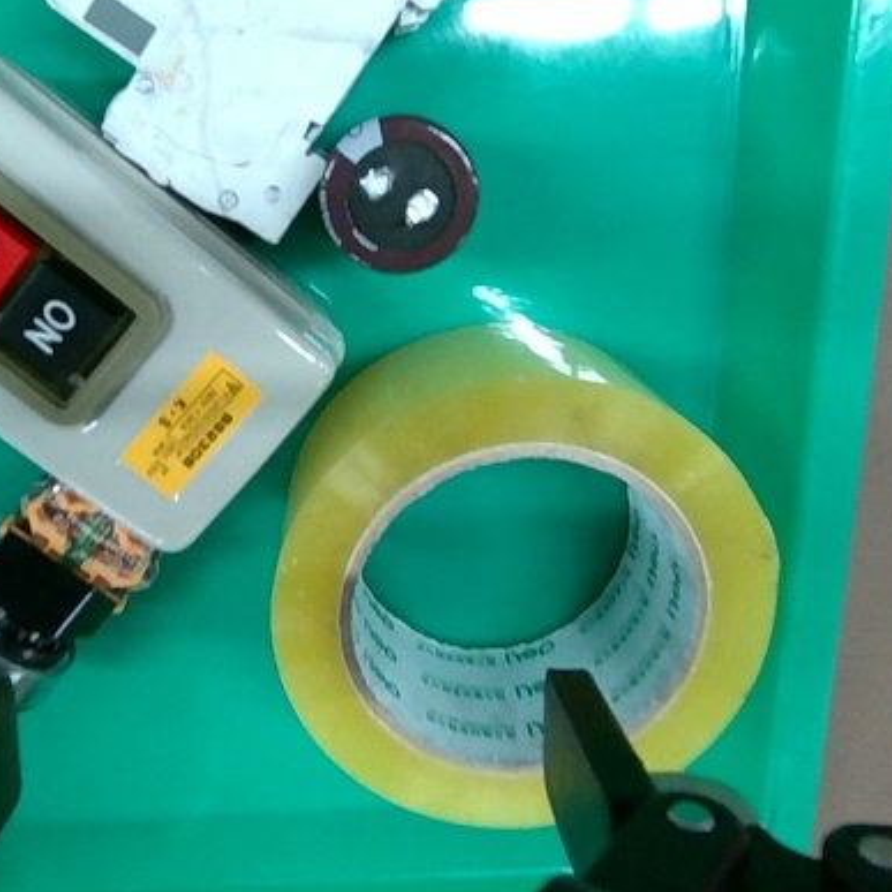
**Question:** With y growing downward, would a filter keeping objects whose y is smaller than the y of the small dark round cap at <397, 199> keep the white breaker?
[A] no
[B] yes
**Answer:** B

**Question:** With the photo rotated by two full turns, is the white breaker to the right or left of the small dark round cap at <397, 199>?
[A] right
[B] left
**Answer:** B

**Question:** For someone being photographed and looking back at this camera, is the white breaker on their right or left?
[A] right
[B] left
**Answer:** A

